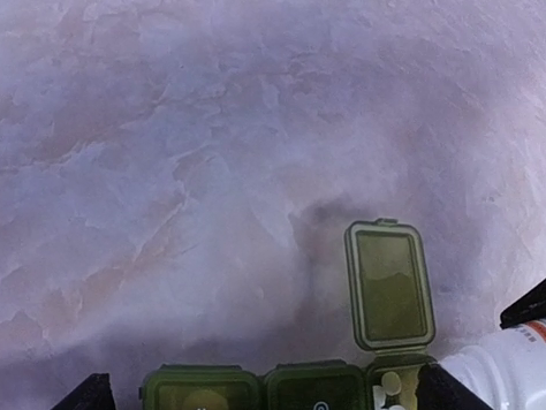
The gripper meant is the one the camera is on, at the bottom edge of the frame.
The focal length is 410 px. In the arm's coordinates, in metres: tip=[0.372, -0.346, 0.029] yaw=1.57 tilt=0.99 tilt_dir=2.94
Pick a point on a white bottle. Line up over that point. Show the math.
White bottle: at (535, 371)
Spot straight below the gripper: (266, 395)
Error right in the image ≈ 0.059 m
Error up in the image ≈ -0.003 m
Image right, in the arm's axes = (cos(yaw), sin(yaw)) = (cos(1.57), sin(1.57)) = (0.001, 1.000)
Image up, in the arm's axes = (-sin(yaw), cos(yaw)) = (-1.000, 0.001)
Move = error right * image right + error up * image up = 0.059 * (0.001, 1.000) + (-0.003) * (-1.000, 0.001) = (0.003, 0.059) m
Goal = tip + move = (0.372, -0.346) + (0.003, 0.059) = (0.375, -0.287) m
Length of the move = sqrt(0.003^2 + 0.059^2) = 0.059 m
Lined up before moving (within 0.02 m)? 0.059 >= 0.02, so no
